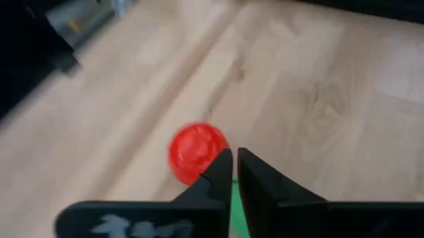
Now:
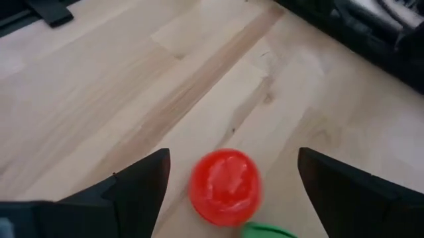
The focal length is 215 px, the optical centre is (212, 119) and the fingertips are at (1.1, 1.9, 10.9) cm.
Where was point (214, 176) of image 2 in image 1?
[184, 147]
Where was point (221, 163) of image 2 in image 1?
[190, 136]
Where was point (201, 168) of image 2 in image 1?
[175, 144]
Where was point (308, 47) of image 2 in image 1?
[276, 19]
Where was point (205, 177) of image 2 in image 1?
[175, 149]
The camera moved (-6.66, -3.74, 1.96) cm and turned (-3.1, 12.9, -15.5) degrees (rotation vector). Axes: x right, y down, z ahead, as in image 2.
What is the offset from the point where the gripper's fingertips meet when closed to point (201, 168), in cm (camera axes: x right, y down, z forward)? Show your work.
Match in image 1: (175, 144)
Lens distortion: small
With the camera's turn undone = (175, 144) rotated by (3.1, -12.9, 15.5) degrees = (119, 115)
Parallax in x = 119 - 201 = -82 px
Pixels from centre = 119 - 212 = -93 px
Depth = (focal length × move right - pixels from centre × move ahead) / parallax = (215 × (-6.66) - (-93) × 1.96) / (-82) = (-1431.9 - (-182.28)) / (-82) = -1249.62 / (-82) = 15.2 cm
Right of the camera = (x - centre x) × depth / focal length = (201 - 212) × 15.2 / 215 = -0.8 cm
Down from the camera = (y - centre y) × depth / focal length = (168 - 119) × 15.2 / 215 = 3.5 cm
Offset = (right, down, depth) - fingertips = (-0.8, 3.5, 15.2) - (1.1, 1.9, 10.9) = (-1.9, 1.6, 4.3) cm
Would closing now pinch that exact spot? no
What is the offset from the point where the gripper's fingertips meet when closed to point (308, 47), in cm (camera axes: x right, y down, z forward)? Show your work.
Match in image 1: (276, 19)
Lens distortion: small
With the camera's turn undone = (276, 19) rotated by (3.1, -12.9, 15.5) degrees = (252, 24)
Parallax in x = 252 - 308 = -56 px
Pixels from centre = 252 - 212 = 40 px
Depth = (focal length × move right - pixels from centre × move ahead) / parallax = (215 × (-6.66) - 40 × 1.96) / (-56) = (-1431.9 - 78.4) / (-56) = -1510.3 / (-56) = 27.0 cm
Right of the camera ≈ 12.1 cm
Down from the camera ≈ -9.2 cm
Offset = (right, down, depth) - fingertips = (12.1, -9.2, 27.0) - (1.1, 1.9, 10.9) = (11.0, -11.1, 16.1) cm
Would closing now pinch that exact spot? no
